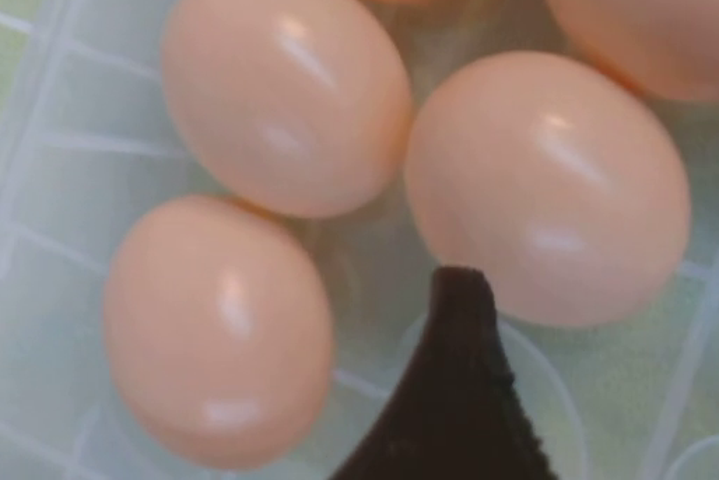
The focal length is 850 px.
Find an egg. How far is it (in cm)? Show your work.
Pixel: (546, 188)
Edge pixels: (431, 96), (666, 280)
Size in the image = √((666 − 431)² + (280 − 96)²) = 298 px
True size ≈ 4.6 cm
Depth = focal length × true size / size in the image = 850 × 4.6 / 298 = 13.1 cm
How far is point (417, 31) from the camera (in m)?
0.177
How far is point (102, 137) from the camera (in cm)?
20.4
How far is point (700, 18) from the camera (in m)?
0.123
